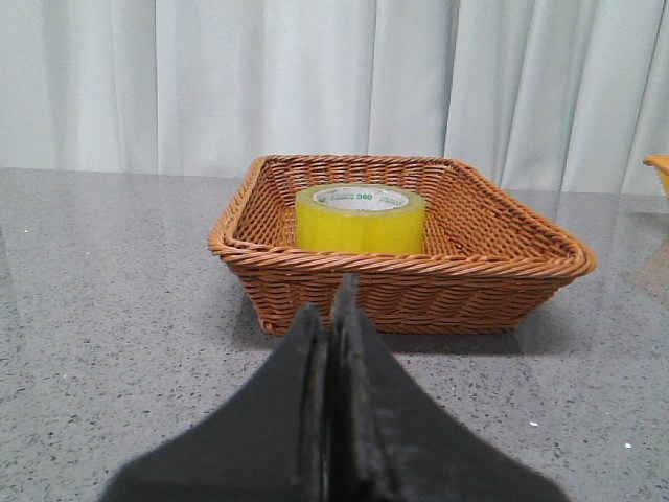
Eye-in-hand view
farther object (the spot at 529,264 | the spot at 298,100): The spot at 298,100
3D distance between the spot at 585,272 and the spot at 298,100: 21.0 inches
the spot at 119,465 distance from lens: 8.9 inches
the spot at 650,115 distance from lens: 30.3 inches
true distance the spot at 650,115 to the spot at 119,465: 32.6 inches
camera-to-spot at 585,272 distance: 11.9 inches
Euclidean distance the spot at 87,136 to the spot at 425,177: 20.0 inches
